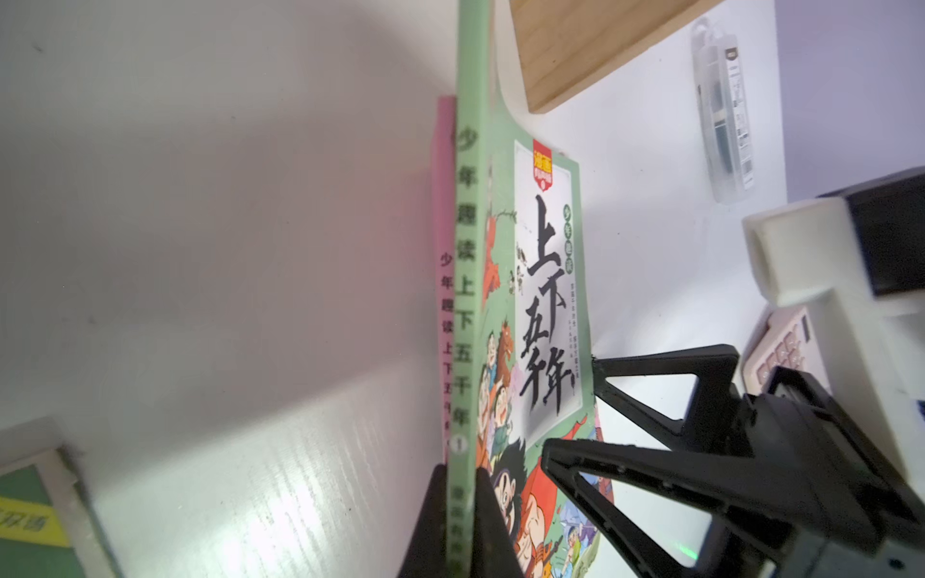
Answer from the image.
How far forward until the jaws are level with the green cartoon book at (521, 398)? 5.3 centimeters
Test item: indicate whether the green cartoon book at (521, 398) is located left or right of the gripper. right
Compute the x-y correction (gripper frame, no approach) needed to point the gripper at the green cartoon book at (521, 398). right by 3.0 centimeters; down by 2.1 centimeters
